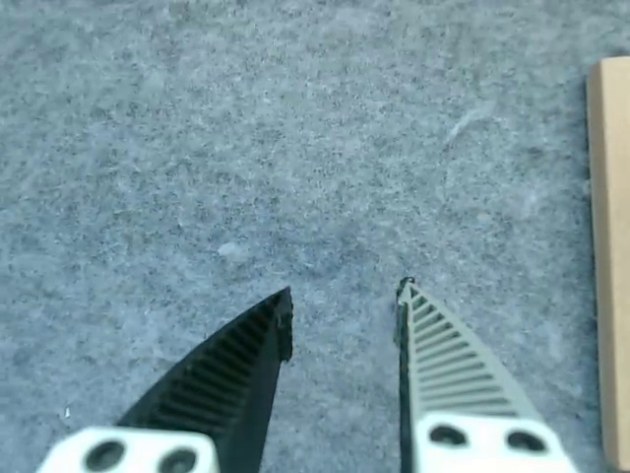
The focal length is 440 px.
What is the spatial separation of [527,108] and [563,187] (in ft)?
0.088

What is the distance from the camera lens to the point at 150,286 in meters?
0.151

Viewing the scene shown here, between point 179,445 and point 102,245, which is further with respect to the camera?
point 102,245

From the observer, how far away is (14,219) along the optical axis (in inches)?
6.18

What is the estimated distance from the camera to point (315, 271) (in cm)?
14.6

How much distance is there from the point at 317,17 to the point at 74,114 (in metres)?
0.089

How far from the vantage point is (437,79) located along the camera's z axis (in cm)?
14.2

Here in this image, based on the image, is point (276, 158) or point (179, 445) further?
point (276, 158)

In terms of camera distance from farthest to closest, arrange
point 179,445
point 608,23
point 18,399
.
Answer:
point 18,399, point 608,23, point 179,445

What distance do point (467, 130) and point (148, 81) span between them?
4.20 inches

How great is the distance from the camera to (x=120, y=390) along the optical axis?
6.00 inches

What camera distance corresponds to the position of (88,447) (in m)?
0.072

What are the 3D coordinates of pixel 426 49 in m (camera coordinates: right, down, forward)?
(0.036, -0.060, 0.142)

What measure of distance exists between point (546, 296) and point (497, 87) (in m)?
0.067

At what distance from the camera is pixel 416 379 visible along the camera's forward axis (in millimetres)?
88

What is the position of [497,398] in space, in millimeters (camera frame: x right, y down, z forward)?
(34, 30, 82)

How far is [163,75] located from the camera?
151 millimetres

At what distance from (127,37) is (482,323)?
5.95 inches

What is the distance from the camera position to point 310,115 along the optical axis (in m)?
0.146

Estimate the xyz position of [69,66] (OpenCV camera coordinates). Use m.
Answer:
(-0.085, -0.059, 0.155)

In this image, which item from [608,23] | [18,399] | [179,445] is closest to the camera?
[179,445]

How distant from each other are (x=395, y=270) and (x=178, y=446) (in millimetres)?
89
